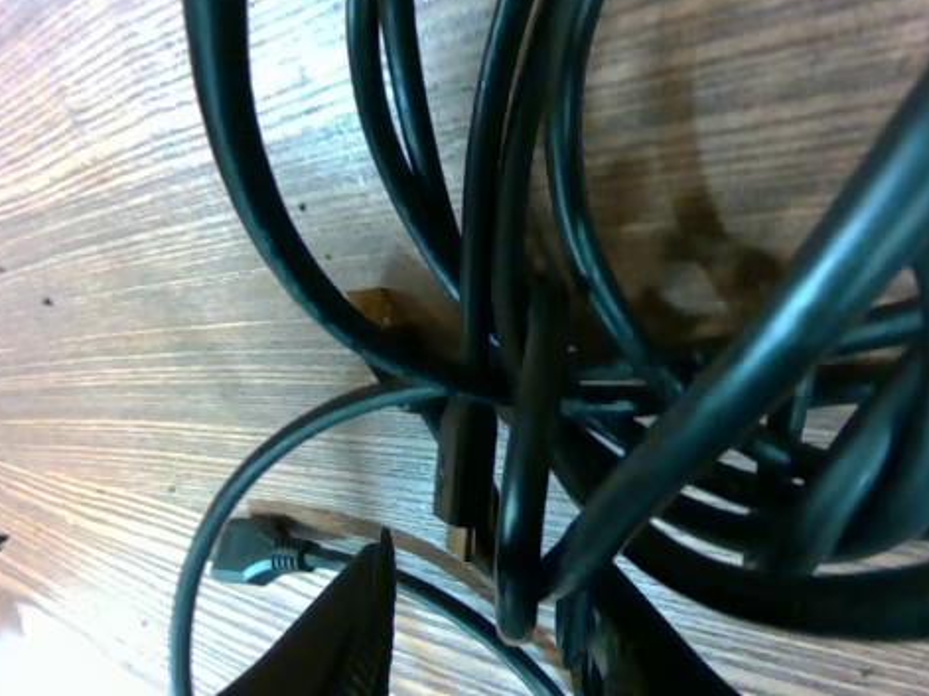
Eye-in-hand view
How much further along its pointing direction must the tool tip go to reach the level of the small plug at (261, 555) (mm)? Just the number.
85

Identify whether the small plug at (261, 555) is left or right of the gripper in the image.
left

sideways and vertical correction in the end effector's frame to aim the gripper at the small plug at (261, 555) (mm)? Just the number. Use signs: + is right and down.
-72, 77

